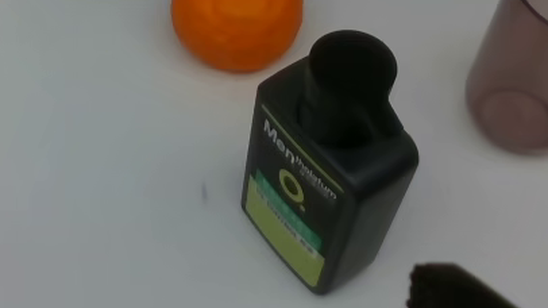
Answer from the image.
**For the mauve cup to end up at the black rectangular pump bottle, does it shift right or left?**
left

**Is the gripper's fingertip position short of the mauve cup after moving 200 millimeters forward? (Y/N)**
Y

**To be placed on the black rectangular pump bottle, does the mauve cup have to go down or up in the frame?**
down

